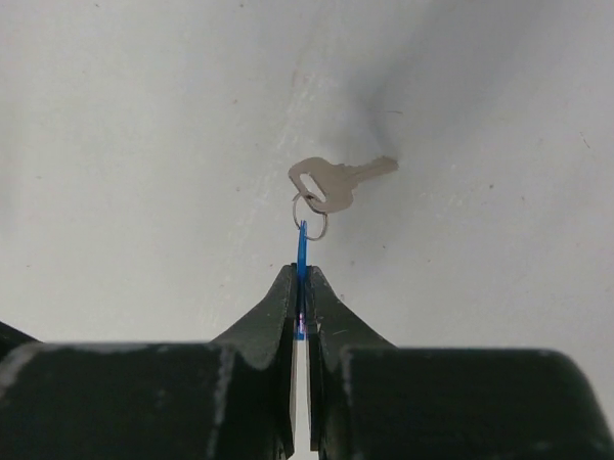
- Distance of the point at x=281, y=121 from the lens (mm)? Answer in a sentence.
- From the viewpoint of this photo, the point at x=281, y=121 is 177 mm away.
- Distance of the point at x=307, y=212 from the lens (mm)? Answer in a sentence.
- From the viewpoint of this photo, the point at x=307, y=212 is 192 mm away.
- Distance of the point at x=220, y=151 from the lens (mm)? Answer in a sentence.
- From the viewpoint of this photo, the point at x=220, y=151 is 188 mm away.
